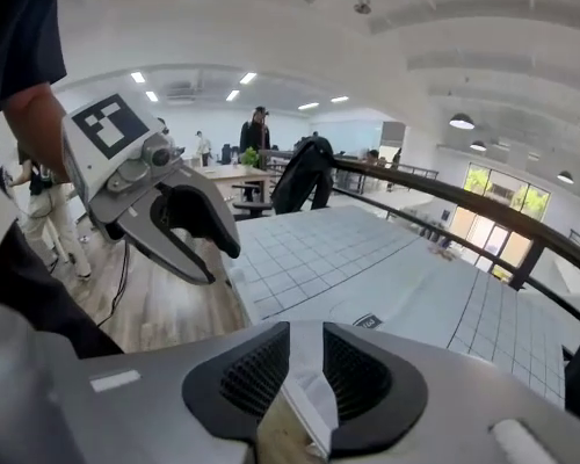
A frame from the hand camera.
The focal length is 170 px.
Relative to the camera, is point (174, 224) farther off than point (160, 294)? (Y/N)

N

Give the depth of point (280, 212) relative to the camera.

1324 mm

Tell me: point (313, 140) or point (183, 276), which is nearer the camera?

Point (183, 276)

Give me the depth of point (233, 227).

181 mm

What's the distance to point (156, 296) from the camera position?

1192 mm

